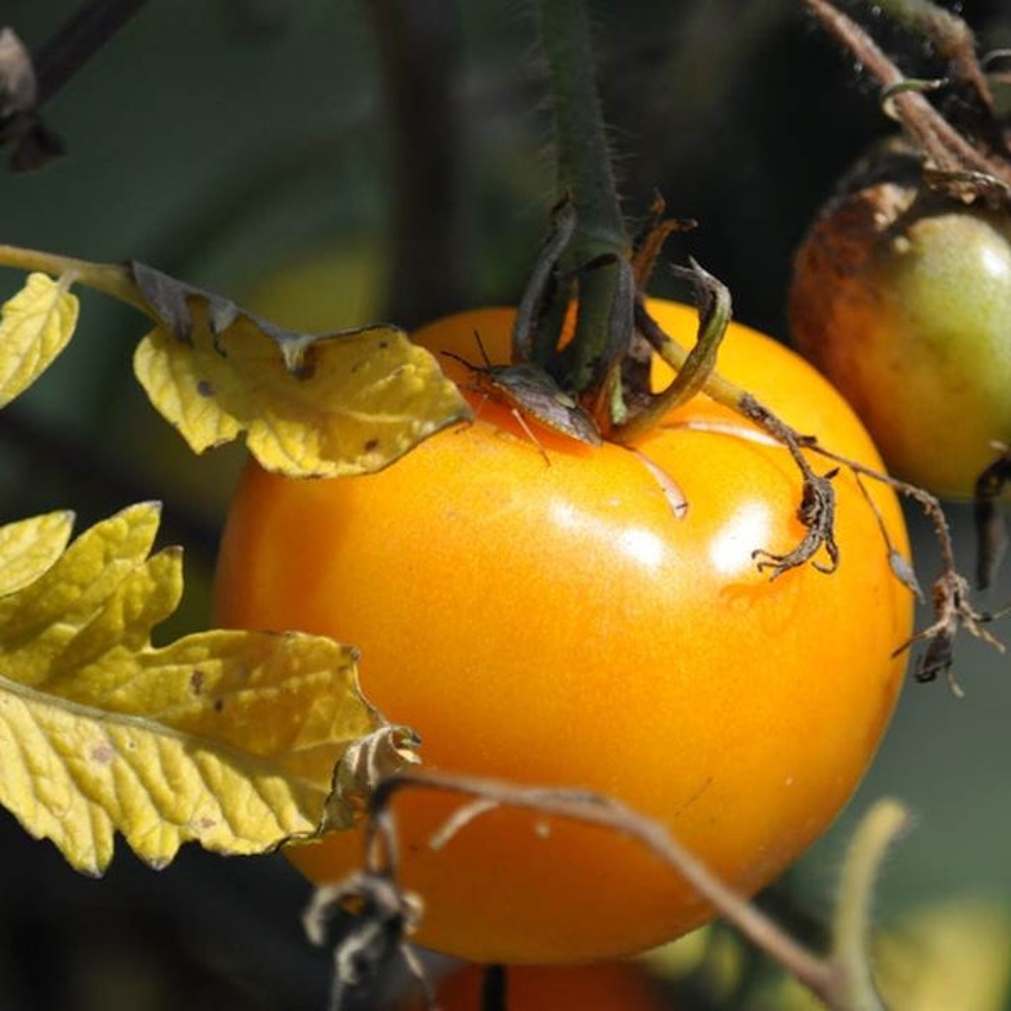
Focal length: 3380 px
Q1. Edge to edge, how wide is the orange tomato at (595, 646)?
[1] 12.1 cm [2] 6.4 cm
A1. 2

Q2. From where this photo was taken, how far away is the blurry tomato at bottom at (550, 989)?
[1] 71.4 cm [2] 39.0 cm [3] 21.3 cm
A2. 2

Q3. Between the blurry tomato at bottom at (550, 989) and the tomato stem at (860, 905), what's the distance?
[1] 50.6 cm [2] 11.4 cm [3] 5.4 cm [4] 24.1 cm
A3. 2

